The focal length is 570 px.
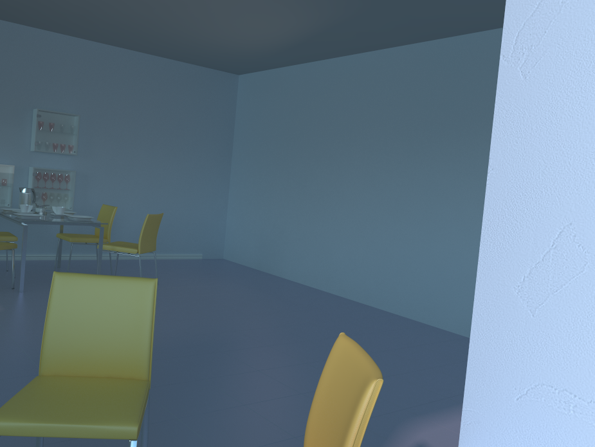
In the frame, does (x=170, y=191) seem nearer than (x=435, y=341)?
No

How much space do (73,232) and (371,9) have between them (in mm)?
4171

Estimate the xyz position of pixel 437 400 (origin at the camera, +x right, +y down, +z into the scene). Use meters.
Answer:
(0.74, 0.94, 3.04)

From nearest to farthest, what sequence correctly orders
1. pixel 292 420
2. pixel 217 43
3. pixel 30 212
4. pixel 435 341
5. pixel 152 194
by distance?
1. pixel 292 420
2. pixel 435 341
3. pixel 30 212
4. pixel 217 43
5. pixel 152 194

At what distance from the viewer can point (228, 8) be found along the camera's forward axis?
4.77 metres

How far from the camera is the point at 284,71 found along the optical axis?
687cm

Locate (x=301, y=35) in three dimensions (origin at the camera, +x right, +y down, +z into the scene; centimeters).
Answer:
(4, -179, 539)

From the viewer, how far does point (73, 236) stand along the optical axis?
5582 millimetres

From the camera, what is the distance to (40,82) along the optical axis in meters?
6.13

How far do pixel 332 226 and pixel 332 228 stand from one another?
0.02 metres

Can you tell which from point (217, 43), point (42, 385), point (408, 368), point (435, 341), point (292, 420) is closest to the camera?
point (42, 385)

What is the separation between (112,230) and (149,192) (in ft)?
2.14

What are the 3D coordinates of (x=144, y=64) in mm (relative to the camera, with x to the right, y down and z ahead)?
(-1846, -1912, 6834)

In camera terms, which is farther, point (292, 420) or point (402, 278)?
point (402, 278)

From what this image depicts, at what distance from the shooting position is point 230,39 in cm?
580

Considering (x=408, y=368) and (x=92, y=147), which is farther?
(x=92, y=147)

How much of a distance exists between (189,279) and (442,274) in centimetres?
262

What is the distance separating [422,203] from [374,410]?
2.51 meters

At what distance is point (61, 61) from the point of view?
624cm

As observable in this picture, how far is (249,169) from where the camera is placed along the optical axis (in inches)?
290

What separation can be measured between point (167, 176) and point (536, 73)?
6758 mm

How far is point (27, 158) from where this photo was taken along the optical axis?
20.1 ft

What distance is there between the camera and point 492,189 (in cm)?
76
